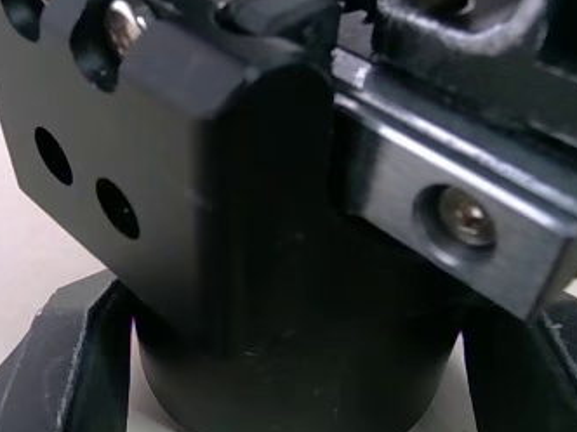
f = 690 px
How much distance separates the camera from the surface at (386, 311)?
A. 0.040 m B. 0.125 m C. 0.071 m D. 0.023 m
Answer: C
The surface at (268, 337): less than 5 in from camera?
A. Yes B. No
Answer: A
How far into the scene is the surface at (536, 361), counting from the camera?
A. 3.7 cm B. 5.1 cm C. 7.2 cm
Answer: C
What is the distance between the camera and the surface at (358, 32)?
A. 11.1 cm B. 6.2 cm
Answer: B
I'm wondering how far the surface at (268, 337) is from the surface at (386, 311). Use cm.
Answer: 1.3 cm
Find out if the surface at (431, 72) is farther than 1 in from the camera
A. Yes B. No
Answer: A
